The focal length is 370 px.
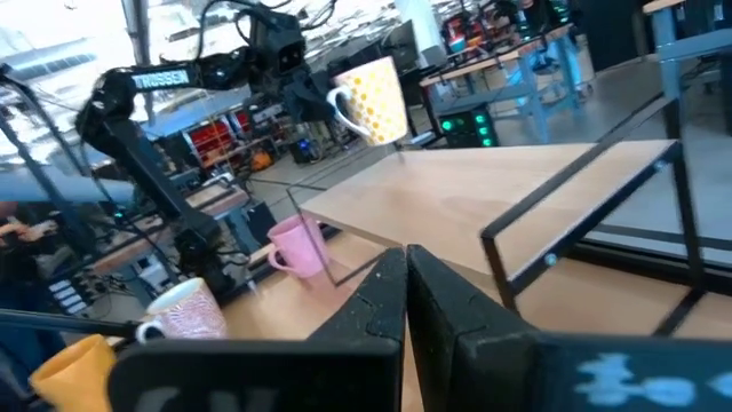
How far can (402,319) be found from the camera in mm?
66

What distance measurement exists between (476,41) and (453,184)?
3.565m

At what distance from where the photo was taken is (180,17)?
14.663 feet

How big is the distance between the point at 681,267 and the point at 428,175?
253 millimetres

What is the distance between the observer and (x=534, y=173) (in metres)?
0.320

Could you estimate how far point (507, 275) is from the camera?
21.3cm

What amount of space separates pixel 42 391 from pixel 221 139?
455.1cm

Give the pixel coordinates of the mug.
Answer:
[373, 98]

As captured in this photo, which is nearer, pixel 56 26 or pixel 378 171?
pixel 378 171

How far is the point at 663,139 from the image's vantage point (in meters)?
0.298

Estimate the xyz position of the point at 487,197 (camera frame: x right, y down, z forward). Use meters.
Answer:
(0.102, -0.007, 0.315)

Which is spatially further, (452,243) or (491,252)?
(452,243)

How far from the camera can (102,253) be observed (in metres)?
1.885

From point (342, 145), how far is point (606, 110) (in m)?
3.385

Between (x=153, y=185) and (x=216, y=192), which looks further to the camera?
(x=216, y=192)

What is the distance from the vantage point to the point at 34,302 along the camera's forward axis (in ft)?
5.547

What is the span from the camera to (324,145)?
5490 mm

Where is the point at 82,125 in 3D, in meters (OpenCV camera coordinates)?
(-0.481, -0.136, 0.626)
